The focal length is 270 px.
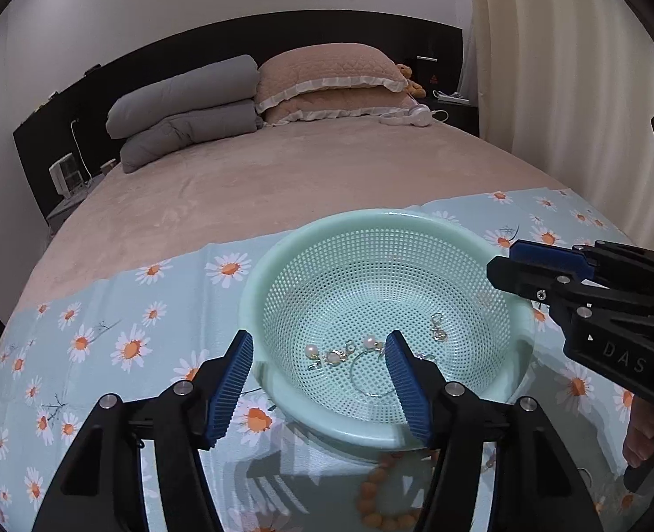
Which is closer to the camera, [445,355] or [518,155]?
[445,355]

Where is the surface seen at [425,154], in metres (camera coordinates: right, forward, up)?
(0.246, 0.604, 0.277)

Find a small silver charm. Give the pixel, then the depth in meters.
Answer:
(438, 329), 0.236 meters

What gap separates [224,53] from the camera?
97.7 cm

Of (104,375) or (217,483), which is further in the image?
(104,375)

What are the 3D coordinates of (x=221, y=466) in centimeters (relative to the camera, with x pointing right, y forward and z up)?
(-7.8, 15.1, -15.0)

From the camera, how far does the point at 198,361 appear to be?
0.727 ft

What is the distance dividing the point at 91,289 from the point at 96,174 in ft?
4.274

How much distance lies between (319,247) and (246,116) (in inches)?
36.03

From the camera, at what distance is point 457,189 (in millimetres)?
449

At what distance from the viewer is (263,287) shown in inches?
7.70

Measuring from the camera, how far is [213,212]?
443 mm

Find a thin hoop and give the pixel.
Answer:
(369,377)

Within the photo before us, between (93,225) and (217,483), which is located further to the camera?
(93,225)

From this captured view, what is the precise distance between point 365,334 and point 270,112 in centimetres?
104.0

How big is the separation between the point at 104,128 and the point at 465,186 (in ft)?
5.407

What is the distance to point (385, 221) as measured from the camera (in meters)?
0.255

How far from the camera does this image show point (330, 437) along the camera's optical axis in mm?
110

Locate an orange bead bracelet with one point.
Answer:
[380,505]

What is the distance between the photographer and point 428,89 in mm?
1303

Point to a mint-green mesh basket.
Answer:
(363, 219)
